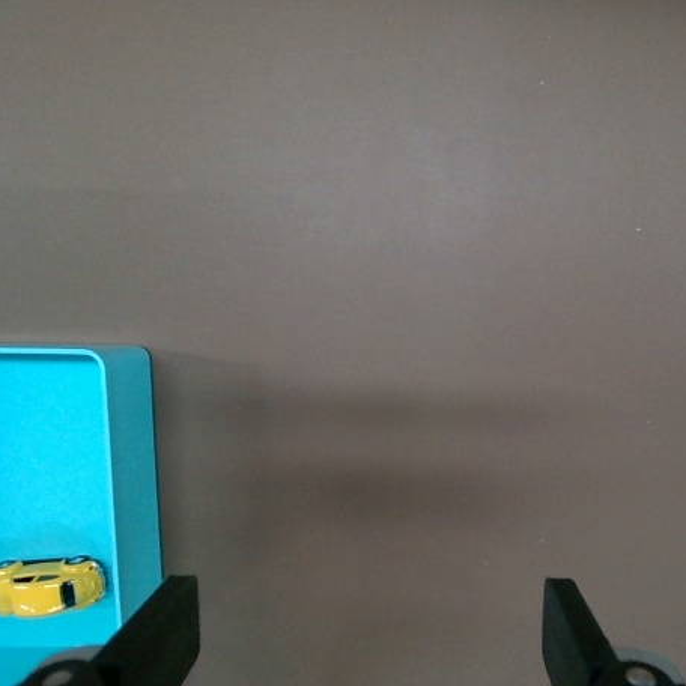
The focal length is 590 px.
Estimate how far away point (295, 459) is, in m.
0.547
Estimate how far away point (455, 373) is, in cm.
53.5
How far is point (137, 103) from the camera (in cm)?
49.4
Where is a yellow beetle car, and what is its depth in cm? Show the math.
Position in the image: (36, 587)
Endpoints: (43, 561), (46, 616)
Apparent size = sqrt((46 - 43)**2 + (616 - 561)**2) = 55 px
True size ~ 5.0 cm
Distance = focal length * true size / apparent size = 590 * 5.0 / 55 = 53.6 cm
